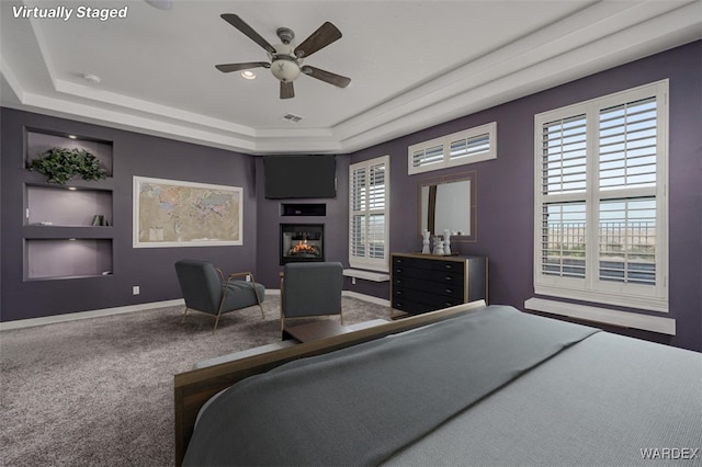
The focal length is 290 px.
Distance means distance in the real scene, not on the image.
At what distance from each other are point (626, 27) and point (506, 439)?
3416 mm

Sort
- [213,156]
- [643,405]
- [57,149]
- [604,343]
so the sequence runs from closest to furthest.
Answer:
[643,405] < [604,343] < [57,149] < [213,156]

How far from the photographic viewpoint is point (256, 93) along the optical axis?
403 cm

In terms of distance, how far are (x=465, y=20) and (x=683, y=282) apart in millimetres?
2874

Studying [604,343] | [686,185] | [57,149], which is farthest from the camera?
[57,149]

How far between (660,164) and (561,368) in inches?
96.0

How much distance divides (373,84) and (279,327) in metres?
3.36

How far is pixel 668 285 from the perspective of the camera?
2.45 meters

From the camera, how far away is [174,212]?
497cm

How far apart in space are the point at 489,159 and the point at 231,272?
4814 millimetres

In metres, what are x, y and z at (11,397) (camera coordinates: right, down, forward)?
(-2.50, 1.21, 2.15)

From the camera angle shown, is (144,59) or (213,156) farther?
(213,156)

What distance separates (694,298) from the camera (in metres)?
2.35

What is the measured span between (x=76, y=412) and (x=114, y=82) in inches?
147

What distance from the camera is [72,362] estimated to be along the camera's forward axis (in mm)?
2740

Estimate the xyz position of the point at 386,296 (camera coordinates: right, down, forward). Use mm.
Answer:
(612, 1083, 5023)

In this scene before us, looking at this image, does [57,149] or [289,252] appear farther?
[289,252]

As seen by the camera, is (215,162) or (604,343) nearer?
(604,343)

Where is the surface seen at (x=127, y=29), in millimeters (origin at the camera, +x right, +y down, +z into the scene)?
(-2095, -1920, 2744)

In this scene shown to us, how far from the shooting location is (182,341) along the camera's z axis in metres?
3.27

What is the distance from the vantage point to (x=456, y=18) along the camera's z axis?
2596mm

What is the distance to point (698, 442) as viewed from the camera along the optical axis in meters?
0.81

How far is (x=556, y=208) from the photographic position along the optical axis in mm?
3125
